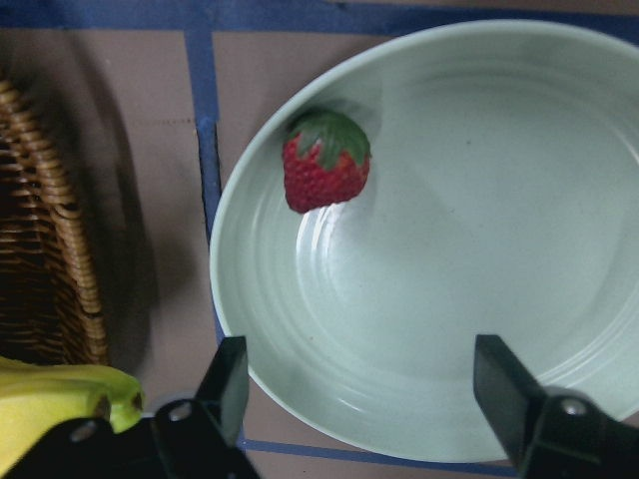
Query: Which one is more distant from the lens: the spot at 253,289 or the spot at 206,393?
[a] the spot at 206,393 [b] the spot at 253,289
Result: [b]
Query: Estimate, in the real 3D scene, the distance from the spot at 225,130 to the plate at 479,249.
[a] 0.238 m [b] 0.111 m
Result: [b]
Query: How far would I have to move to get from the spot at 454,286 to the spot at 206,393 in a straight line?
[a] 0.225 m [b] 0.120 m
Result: [b]
